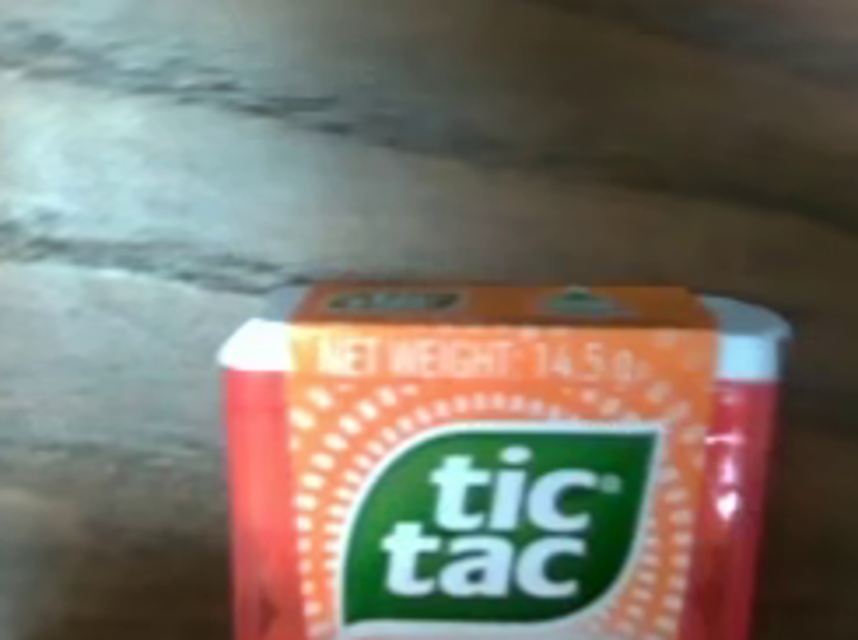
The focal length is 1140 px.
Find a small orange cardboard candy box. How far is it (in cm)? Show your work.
Position in the image: (502, 435)
Edge pixels: (236, 620), (747, 620)
Apparent size = 747 - 236 = 511 px
Physical size ~ 3.6 cm
Depth = focal length * physical size / apparent size = 1140 * 3.6 / 511 = 8.0 cm
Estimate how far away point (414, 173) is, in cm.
8.9
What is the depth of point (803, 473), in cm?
9.3
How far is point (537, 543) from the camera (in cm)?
7.9
